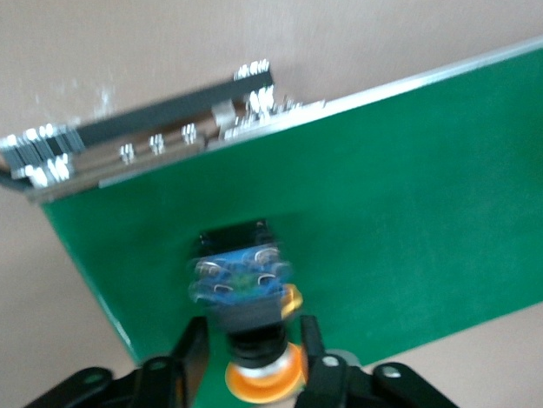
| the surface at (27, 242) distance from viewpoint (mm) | 216 |
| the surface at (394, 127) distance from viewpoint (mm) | 154 |
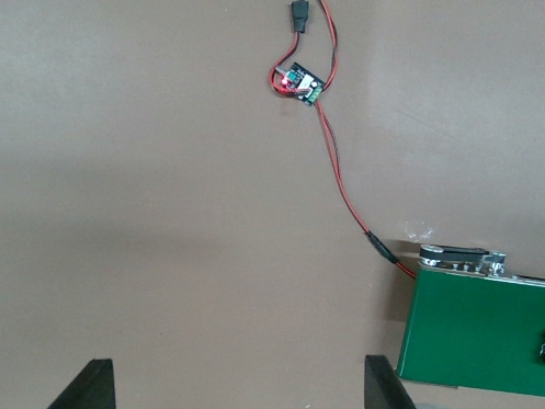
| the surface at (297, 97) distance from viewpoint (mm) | 553 |
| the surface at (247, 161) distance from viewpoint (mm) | 567 |
